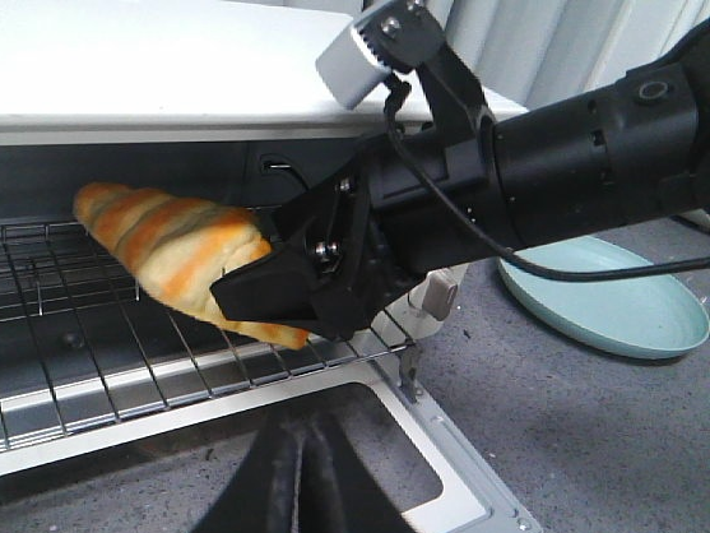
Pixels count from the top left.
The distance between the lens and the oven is 12.7in.
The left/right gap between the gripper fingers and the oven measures 4.4in left.
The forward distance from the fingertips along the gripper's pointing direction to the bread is 8.5in.
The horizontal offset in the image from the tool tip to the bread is 2.5in left.
